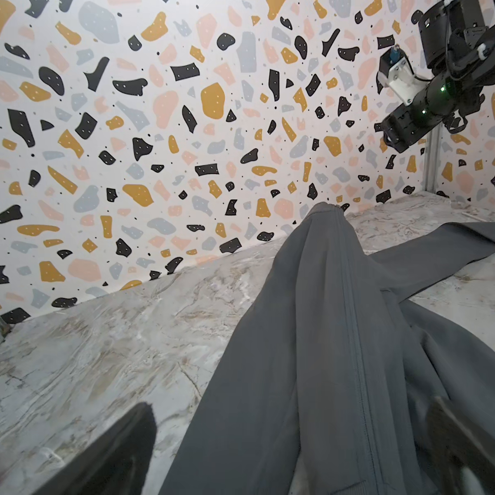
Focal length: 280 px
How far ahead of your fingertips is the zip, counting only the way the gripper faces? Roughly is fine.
4 inches
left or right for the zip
Right
